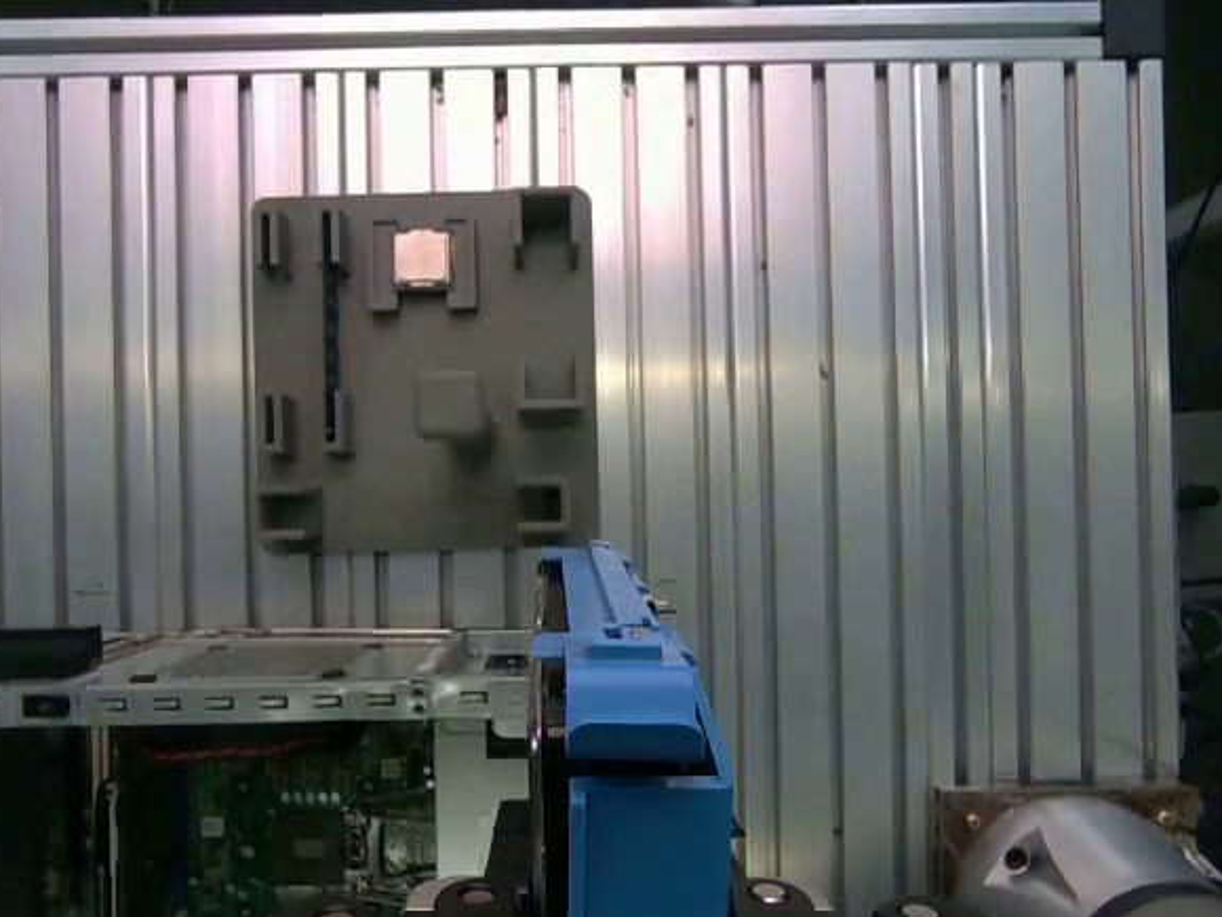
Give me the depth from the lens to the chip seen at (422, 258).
It's about 19.6 inches away.

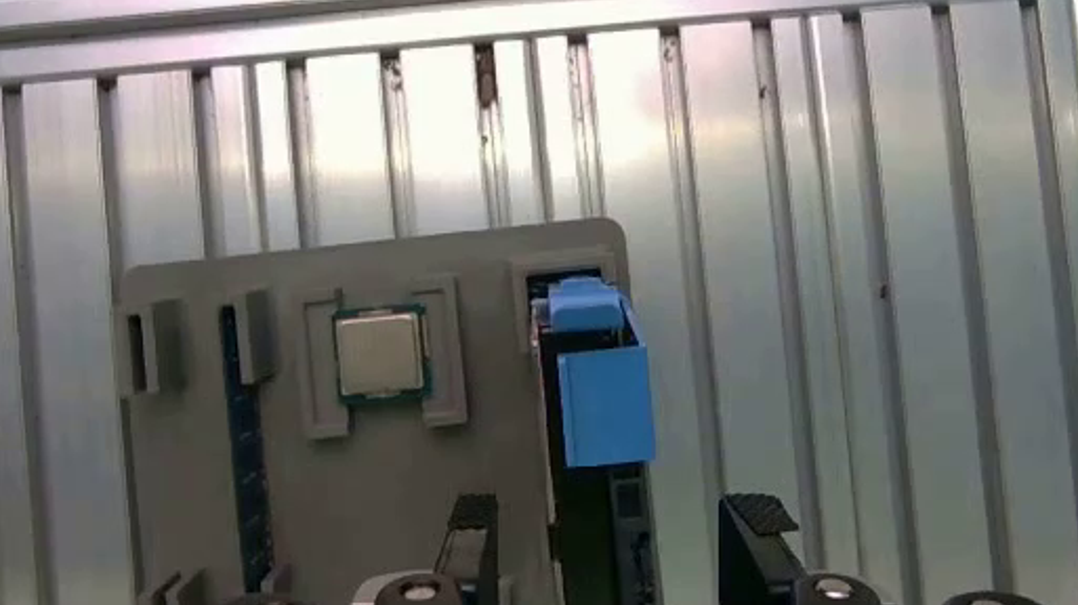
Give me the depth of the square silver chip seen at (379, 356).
It's about 12.9 inches away.

